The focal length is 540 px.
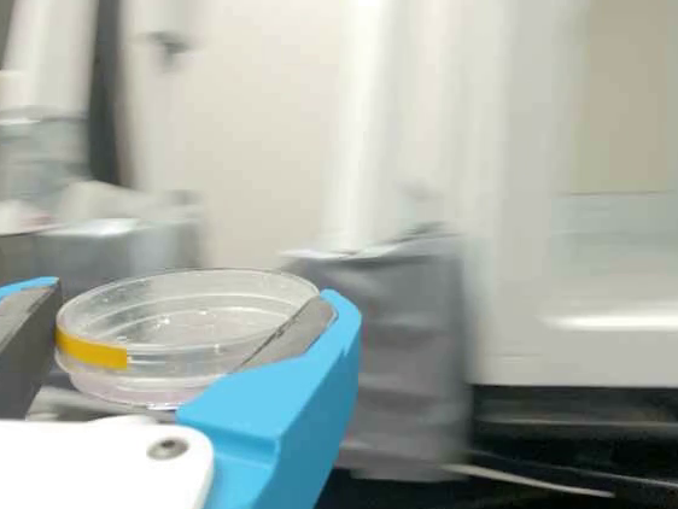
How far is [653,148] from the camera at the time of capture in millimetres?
488

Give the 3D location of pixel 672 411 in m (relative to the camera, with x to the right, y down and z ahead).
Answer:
(0.165, 0.078, 0.271)

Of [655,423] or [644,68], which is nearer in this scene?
[655,423]

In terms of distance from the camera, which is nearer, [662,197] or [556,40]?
[556,40]

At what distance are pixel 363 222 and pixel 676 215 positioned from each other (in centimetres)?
36.4

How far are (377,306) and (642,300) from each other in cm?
15.0

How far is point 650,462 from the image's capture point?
28.1 cm

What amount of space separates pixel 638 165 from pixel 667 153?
2.5cm

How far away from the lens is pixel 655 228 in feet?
1.633

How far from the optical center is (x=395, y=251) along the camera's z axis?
0.268 meters

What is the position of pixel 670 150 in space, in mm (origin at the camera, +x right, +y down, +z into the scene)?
(294, -93, 486)

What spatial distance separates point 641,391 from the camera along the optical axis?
273 millimetres

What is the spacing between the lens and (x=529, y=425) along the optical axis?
285mm

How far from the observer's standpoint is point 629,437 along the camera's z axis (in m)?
0.276

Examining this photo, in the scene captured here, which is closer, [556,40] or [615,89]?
[556,40]

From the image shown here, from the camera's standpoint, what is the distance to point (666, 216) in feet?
1.626

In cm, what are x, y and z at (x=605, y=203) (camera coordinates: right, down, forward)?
(24.5, -4.7, 50.5)

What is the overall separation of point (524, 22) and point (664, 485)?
0.774ft

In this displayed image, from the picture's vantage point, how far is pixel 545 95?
0.253 meters

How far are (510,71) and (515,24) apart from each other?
2.0cm
